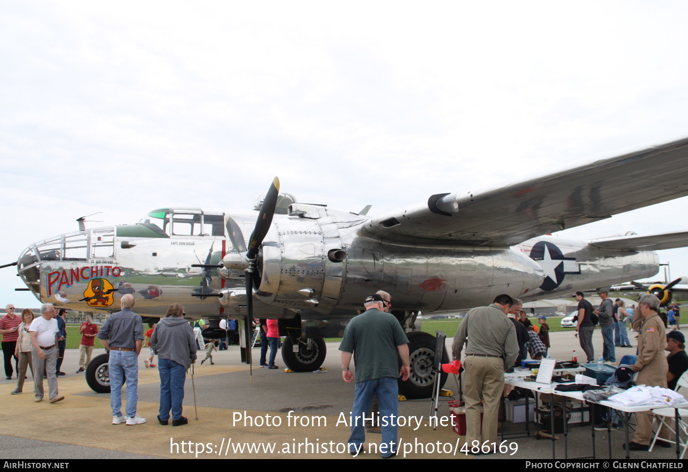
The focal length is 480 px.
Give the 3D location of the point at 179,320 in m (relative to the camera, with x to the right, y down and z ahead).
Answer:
(-2.31, 1.18, 6.77)

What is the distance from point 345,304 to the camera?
8.38 m

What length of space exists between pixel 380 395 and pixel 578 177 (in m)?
3.74

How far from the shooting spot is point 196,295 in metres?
10.3

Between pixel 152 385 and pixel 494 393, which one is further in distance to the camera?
pixel 152 385

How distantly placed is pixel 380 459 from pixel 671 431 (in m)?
3.20

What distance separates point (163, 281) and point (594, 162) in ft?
27.3

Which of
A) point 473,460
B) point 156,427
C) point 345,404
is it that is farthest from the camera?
point 345,404

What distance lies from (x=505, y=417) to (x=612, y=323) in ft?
22.9

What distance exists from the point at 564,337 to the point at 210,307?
21.4 meters

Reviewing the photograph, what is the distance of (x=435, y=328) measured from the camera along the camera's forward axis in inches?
1857

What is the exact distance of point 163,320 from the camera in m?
6.77

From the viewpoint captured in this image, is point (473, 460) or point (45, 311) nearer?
point (473, 460)

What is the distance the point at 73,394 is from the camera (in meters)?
9.37

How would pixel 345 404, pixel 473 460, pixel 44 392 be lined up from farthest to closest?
pixel 44 392 > pixel 345 404 > pixel 473 460

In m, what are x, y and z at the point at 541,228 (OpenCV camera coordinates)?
(3.59, -0.14, 8.79)

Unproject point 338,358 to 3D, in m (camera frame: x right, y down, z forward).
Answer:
(-0.19, 4.17, 16.47)

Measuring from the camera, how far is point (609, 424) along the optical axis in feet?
15.7

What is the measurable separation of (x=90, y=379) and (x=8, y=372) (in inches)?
173

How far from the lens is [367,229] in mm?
8188

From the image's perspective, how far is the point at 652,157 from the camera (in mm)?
5457

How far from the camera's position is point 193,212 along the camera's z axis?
10930 mm

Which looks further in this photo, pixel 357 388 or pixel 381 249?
pixel 381 249
